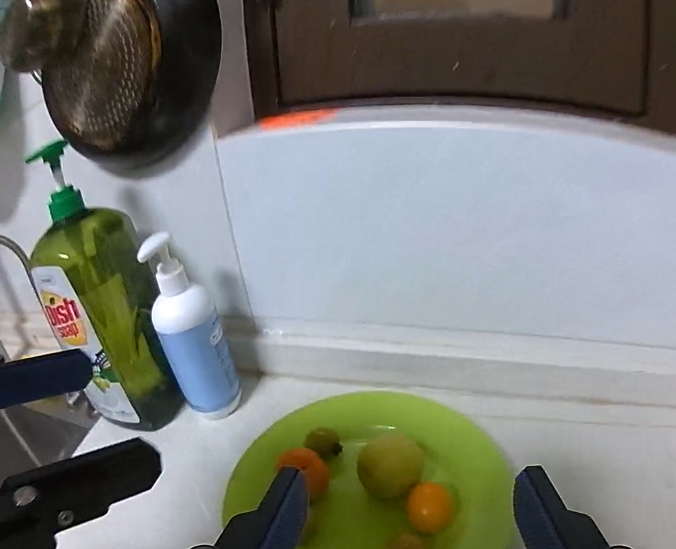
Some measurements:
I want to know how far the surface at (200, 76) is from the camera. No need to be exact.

31cm

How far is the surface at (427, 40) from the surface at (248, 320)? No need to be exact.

33cm

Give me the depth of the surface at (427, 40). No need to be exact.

33cm

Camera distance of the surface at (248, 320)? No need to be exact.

45cm

